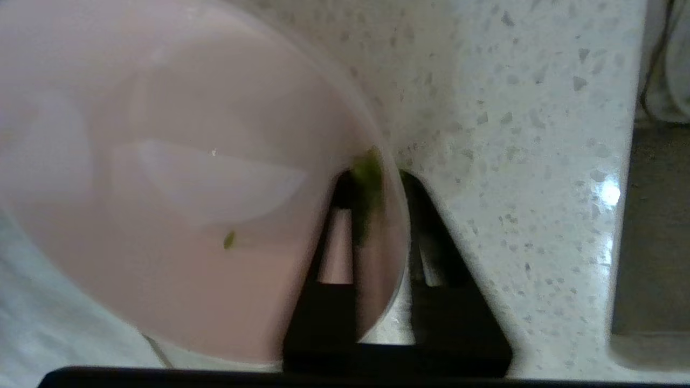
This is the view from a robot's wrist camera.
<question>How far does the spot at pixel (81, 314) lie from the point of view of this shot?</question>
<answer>Maybe 8.2 inches.</answer>
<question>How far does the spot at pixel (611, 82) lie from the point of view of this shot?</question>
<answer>Maybe 4.1 inches.</answer>
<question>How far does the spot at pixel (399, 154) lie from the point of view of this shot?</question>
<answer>Maybe 5.1 inches.</answer>
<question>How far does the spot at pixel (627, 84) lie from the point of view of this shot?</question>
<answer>Maybe 4.1 inches.</answer>
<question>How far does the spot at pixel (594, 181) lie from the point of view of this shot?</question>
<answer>Maybe 4.7 inches.</answer>
